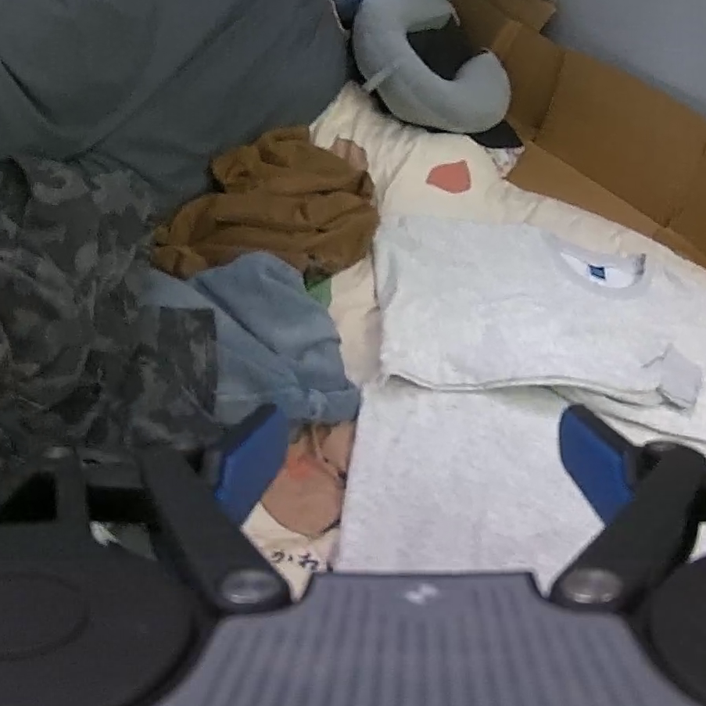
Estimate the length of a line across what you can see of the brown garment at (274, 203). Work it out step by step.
True size ~ 24.3 cm
Opposite edges: (192, 200), (375, 207)
Size in pixels = sqrt((375 - 192)**2 + (207 - 200)**2) = 183 px
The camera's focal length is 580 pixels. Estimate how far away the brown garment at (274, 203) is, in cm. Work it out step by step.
Distance = focal length * true size / size in pixels = 580 * 24.3 / 183 = 77.0 cm
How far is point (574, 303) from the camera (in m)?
0.773
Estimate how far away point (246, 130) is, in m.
0.745
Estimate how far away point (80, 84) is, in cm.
52.0
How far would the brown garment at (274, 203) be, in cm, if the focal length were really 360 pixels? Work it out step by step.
Distance = focal length * true size / size in pixels = 360 * 24.3 / 183 = 47.8 cm
